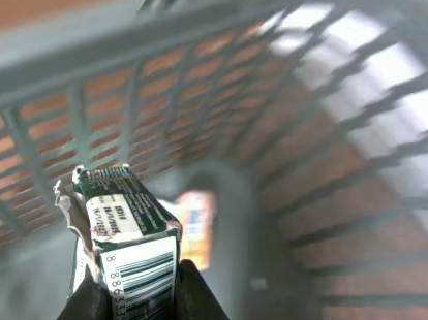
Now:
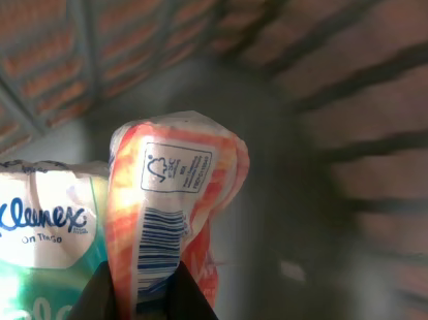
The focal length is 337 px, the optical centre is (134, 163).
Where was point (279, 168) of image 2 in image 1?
[247, 222]
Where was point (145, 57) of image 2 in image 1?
[176, 158]
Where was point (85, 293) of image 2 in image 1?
on the gripper
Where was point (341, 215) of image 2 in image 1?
[284, 252]
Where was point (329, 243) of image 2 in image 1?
[278, 268]
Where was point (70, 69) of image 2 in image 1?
[147, 160]
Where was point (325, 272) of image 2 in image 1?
[276, 285]
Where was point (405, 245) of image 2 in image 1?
[317, 265]
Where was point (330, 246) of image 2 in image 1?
[279, 270]
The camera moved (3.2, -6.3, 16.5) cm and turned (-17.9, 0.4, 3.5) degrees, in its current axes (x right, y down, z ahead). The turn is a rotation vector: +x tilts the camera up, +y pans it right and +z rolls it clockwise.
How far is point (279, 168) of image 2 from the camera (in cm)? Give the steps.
In image 1: (247, 222)
Lens distortion: small
Without the rotation = (247, 222) rotated by (17.9, -0.4, -3.5) degrees = (244, 109)
Shift in y = 109 - 168 = -59 px
Pixels from centre = 109 - 163 = -54 px
Depth = (focal length * move down - pixels from centre * move ahead) / shift = (337 * (-6.3) - (-54) * 16.5) / (-59) = (-2123.1 - (-891)) / (-59) = -1232.1 / (-59) = 20.9 cm
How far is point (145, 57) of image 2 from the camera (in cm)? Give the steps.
In image 1: (176, 158)
Lens distortion: small
Without the rotation = (176, 158) rotated by (17.9, -0.4, -3.5) degrees = (172, 46)
Shift in x = 172 - 145 = 27 px
Pixels from centre = 172 - 134 = 38 px
Depth = (focal length * move right - pixels from centre * move ahead) / shift = (337 * 3.2 - 38 * 16.5) / 27 = (1078.4 - 627) / 27 = 451.4 / 27 = 16.7 cm
